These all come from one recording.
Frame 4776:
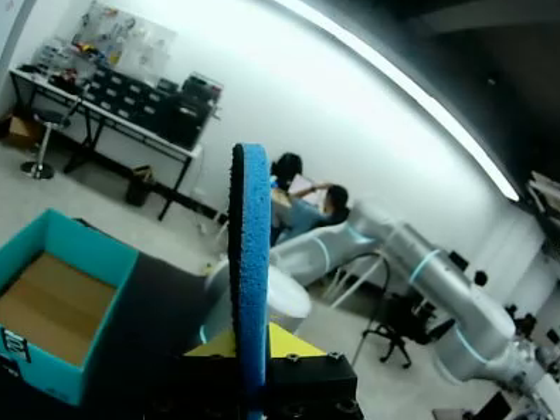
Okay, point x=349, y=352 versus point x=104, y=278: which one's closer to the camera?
point x=104, y=278
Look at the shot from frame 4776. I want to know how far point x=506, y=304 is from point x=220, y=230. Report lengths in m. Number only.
6.1
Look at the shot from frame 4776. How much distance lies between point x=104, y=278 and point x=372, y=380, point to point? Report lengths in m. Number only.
2.4
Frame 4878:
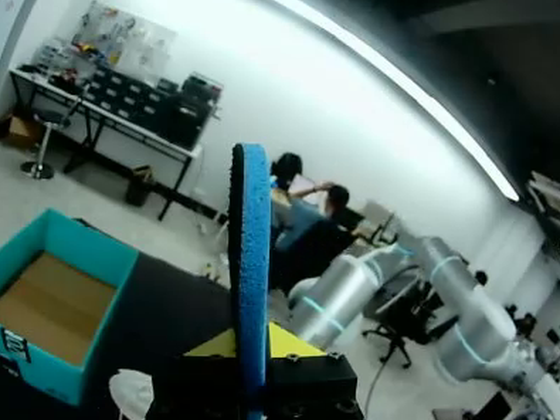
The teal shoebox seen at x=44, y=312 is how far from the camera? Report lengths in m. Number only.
0.5
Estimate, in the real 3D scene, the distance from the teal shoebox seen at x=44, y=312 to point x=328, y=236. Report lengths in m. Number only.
2.0
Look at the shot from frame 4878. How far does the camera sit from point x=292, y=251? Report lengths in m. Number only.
2.5
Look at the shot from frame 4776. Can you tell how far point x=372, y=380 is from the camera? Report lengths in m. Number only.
2.3
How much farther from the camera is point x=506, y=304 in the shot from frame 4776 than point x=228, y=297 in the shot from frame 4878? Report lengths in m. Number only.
3.8
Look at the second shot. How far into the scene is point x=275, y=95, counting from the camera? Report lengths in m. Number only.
3.0
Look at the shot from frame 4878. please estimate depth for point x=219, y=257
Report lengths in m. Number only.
2.8
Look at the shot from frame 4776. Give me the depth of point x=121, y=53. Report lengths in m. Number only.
2.4
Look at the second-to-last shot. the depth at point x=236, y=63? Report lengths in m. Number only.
2.8
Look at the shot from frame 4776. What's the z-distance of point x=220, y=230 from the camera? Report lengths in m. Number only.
3.2
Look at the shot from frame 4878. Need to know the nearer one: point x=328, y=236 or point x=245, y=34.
point x=328, y=236
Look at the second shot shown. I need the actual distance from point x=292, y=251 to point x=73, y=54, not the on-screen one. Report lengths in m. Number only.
3.1
